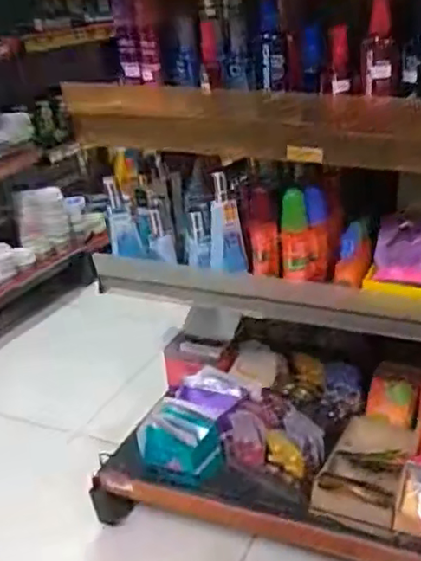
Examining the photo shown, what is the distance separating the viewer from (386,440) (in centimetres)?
104.0

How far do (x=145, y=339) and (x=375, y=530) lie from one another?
1289 mm

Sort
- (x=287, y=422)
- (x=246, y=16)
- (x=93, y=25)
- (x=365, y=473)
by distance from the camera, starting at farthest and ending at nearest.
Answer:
(x=93, y=25), (x=287, y=422), (x=365, y=473), (x=246, y=16)

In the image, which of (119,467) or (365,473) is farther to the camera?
(119,467)

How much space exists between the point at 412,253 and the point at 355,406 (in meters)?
0.39

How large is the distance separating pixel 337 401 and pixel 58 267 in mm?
1190

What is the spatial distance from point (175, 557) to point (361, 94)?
891 millimetres

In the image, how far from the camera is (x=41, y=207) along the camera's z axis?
2.13 metres

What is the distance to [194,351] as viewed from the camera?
126.4 cm

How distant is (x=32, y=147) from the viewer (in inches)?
78.00

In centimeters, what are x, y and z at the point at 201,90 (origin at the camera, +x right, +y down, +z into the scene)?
(-0.6, -24.7, 82.0)

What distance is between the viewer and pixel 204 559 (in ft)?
3.60

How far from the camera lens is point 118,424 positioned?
4.992 ft

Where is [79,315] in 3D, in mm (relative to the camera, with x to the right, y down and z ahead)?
(-411, 124, 2033)

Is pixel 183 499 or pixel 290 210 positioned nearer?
pixel 290 210

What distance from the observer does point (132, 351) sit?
2.07 m

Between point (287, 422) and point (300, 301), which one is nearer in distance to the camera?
point (300, 301)

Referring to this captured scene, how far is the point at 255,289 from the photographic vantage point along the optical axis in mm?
911

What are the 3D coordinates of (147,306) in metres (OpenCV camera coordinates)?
(-0.194, 0.095, 2.025)

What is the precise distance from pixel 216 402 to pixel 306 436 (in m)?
0.19

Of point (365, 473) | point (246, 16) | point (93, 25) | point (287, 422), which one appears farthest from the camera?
point (93, 25)

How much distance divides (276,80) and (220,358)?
62.4cm

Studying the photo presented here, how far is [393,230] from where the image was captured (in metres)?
0.87
